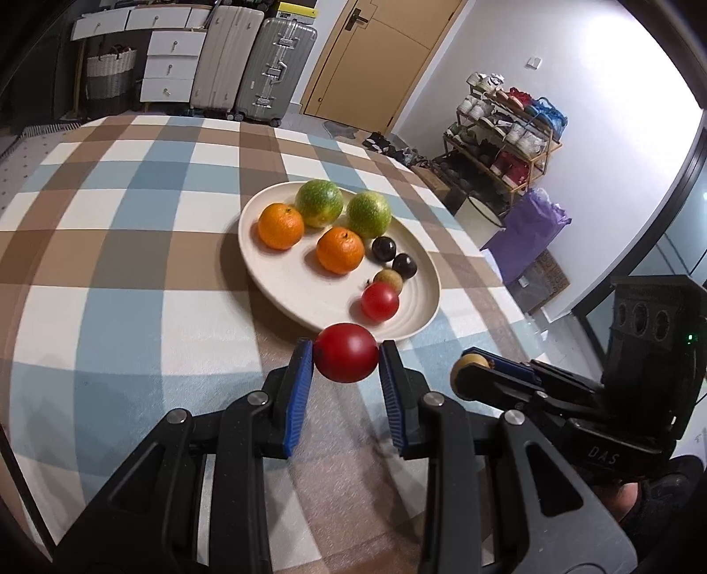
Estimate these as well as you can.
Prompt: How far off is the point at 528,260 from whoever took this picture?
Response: 147.5 centimeters.

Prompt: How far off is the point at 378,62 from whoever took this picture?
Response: 207.5 centimeters.

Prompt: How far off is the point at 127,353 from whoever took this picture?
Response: 15.1 centimeters.

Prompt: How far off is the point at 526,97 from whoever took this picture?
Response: 127.4 centimeters.

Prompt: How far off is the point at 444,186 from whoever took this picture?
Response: 183.6 centimeters.

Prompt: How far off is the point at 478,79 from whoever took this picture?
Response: 149.5 centimeters.

